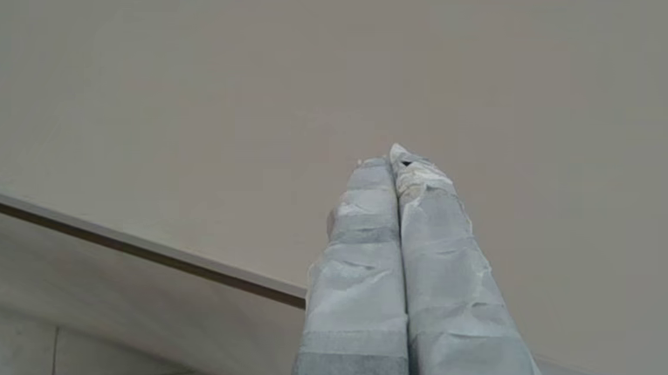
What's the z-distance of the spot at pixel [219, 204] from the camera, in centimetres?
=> Looks like 22.5 centimetres.
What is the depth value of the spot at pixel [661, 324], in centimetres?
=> Roughly 20.0 centimetres from the viewpoint.
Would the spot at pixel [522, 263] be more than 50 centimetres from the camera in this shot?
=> no
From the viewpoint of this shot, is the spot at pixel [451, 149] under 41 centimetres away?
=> yes
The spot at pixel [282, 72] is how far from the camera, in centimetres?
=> About 24.9 centimetres from the camera.
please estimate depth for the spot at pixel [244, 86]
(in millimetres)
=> I'd say 246 millimetres.
